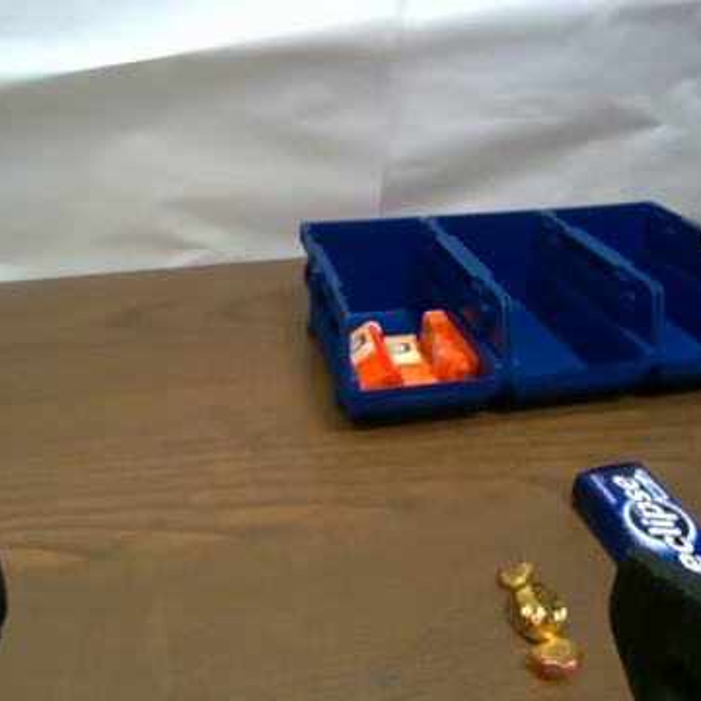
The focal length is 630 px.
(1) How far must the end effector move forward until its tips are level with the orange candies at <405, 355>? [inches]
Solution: 12.5 in.
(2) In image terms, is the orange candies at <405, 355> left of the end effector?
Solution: No.
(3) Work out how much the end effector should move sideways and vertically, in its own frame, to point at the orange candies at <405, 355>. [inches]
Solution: Right by 2.2 in; down by 4.7 in.
